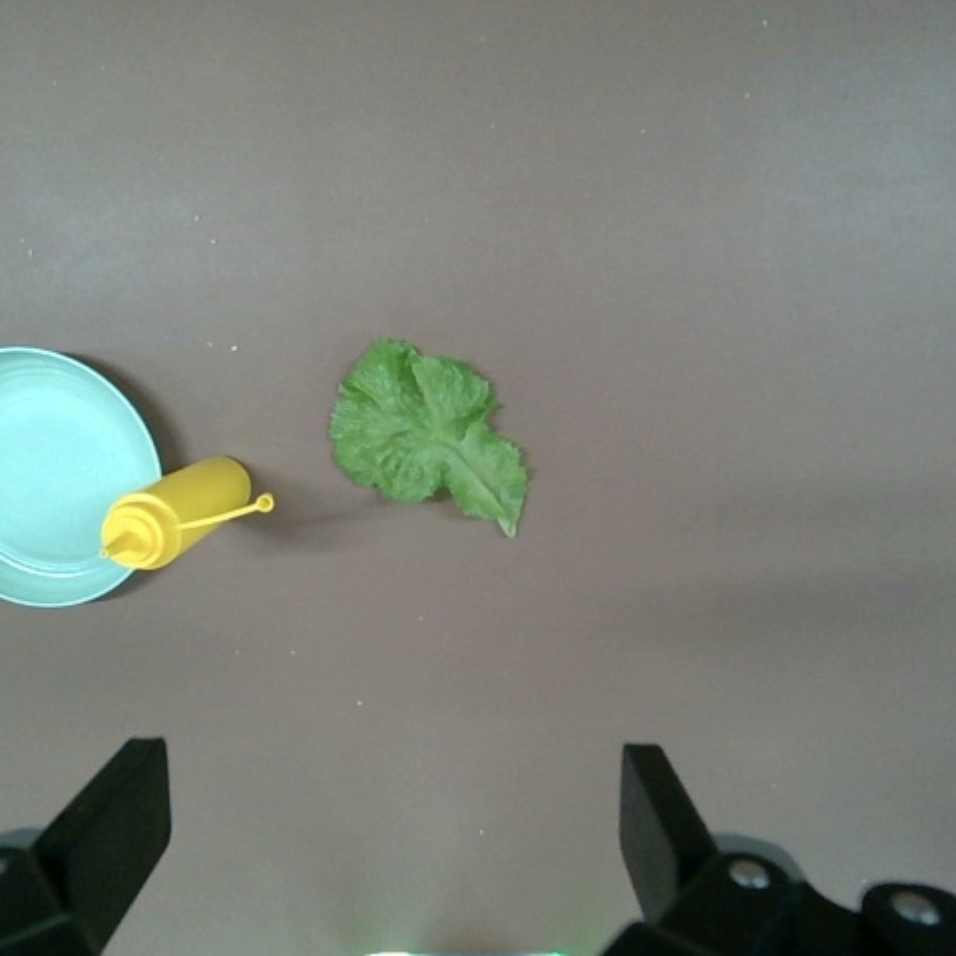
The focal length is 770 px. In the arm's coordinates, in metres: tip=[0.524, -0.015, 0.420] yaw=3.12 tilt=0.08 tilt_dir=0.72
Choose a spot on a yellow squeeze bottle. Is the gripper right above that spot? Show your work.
Yellow squeeze bottle: pixel (162, 518)
Going straight down, the gripper lands at: (466, 468)
Error right in the image ≈ -0.171 m
Error up in the image ≈ -0.007 m
Image right, in the arm's axes = (cos(yaw), sin(yaw)) = (cos(3.12), sin(3.12)) = (-1.000, 0.022)
Image up, in the arm's axes = (-sin(yaw), cos(yaw)) = (-0.022, -1.000)
Move = error right · image right + error up · image up = -0.171 · (-1.000, 0.022) + (-0.007) · (-0.022, -1.000) = (0.171, 0.003) m
Goal = tip + move = (0.524, -0.015) + (0.171, 0.003) = (0.695, -0.012) m
Length of the move = √(0.171² + 0.003²) = 0.171 m
Lined up (within 0.02 m)? 0.171 ≥ 0.02, so no
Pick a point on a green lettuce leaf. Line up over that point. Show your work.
Green lettuce leaf: pixel (411, 433)
Going straight down, the gripper lands at: (466, 468)
Error right in the image ≈ -0.040 m
Error up in the image ≈ 0.026 m
Image right, in the arm's axes = (cos(yaw), sin(yaw)) = (cos(3.12), sin(3.12)) = (-1.000, 0.022)
Image up, in the arm's axes = (-sin(yaw), cos(yaw)) = (-0.022, -1.000)
Move = error right · image right + error up · image up = -0.040 · (-1.000, 0.022) + 0.026 · (-0.022, -1.000) = (0.039, -0.027) m
Goal = tip + move = (0.524, -0.015) + (0.039, -0.027) = (0.563, -0.042) m
Length of the move = √(0.039² + (-0.027)²) = 0.047 m
Already lined up (within 0.02 m)? 0.047 ≥ 0.02, so no
